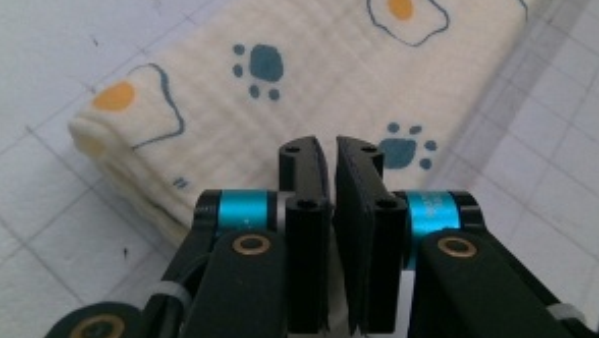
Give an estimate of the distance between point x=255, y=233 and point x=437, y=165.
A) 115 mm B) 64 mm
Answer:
B
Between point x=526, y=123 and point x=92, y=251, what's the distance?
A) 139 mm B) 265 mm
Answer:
A
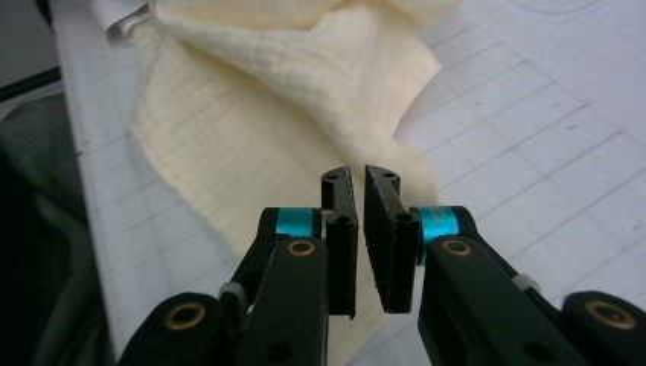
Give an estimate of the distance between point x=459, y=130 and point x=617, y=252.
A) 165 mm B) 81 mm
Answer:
B
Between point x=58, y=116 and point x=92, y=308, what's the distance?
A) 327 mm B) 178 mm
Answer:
B
